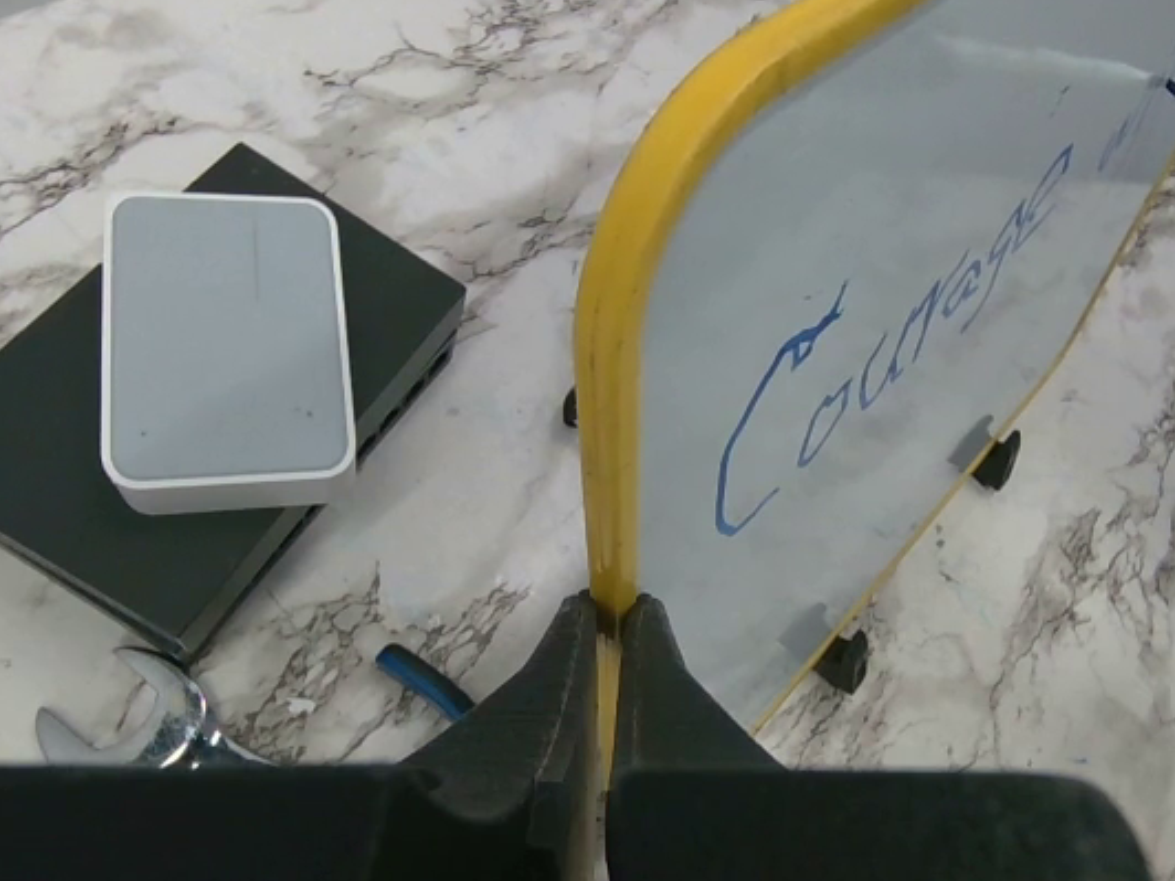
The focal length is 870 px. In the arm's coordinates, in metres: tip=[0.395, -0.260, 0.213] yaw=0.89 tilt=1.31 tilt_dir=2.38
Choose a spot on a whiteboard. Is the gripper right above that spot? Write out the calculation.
Whiteboard: pixel (886, 257)
Spot straight below the gripper: (617, 619)
Error right in the picture: about 0.036 m
Error up in the picture: about 0.056 m
Picture right, in the arm's axes = (cos(yaw), sin(yaw)) = (cos(0.89), sin(0.89)) = (0.629, 0.777)
Picture up, in the arm's axes = (-sin(yaw), cos(yaw)) = (-0.777, 0.629)
Move = error right * picture right + error up * picture up = 0.036 * (0.629, 0.777) + 0.056 * (-0.777, 0.629) = (-0.021, 0.063) m
Target = tip + move = (0.395, -0.260) + (-0.021, 0.063) = (0.374, -0.197) m
Length of the move = sqrt((-0.021)^2 + 0.063^2) = 0.066 m
Lined up (within 0.02 m)? 0.066 >= 0.02, so no
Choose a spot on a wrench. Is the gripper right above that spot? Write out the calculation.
Wrench: pixel (180, 736)
Spot straight below the gripper: (617, 619)
Error right in the picture: about -0.103 m
Error up in the picture: about 0.004 m
Picture right, in the arm's axes = (cos(yaw), sin(yaw)) = (cos(0.89), sin(0.89)) = (0.629, 0.777)
Picture up, in the arm's axes = (-sin(yaw), cos(yaw)) = (-0.777, 0.629)
Move = error right * picture right + error up * picture up = -0.103 * (0.629, 0.777) + 0.004 * (-0.777, 0.629) = (-0.068, -0.078) m
Target = tip + move = (0.395, -0.260) + (-0.068, -0.078) = (0.327, -0.338) m
Length of the move = sqrt((-0.068)^2 + (-0.078)^2) = 0.103 m
Lined up (within 0.02 m)? 0.103 >= 0.02, so no
